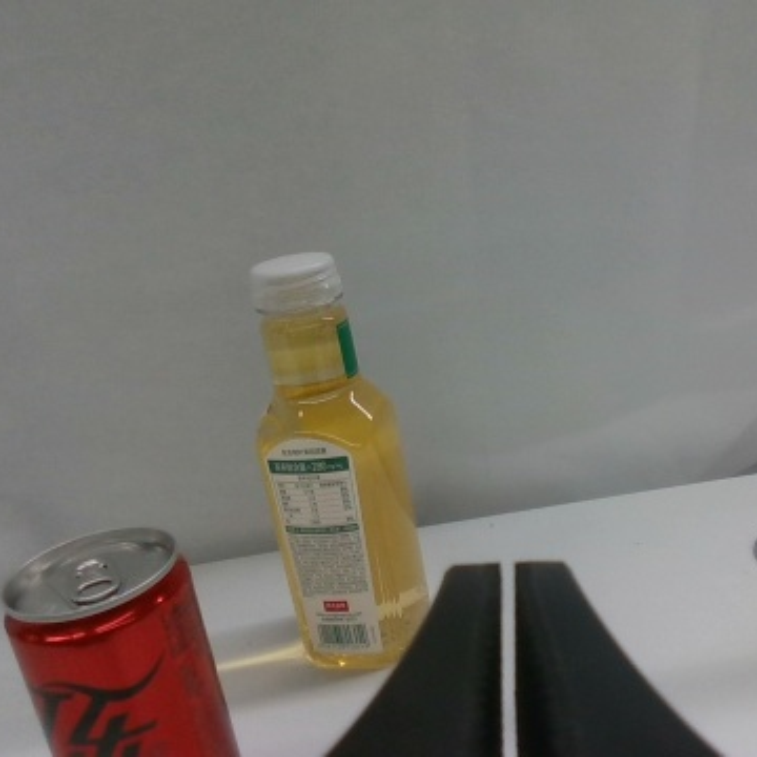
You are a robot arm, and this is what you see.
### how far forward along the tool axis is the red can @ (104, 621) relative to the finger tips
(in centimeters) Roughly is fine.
Roughly 16 cm.

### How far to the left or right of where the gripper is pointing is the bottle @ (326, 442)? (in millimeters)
Left 75 mm.

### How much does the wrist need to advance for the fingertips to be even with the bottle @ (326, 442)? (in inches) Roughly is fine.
Roughly 12 in.

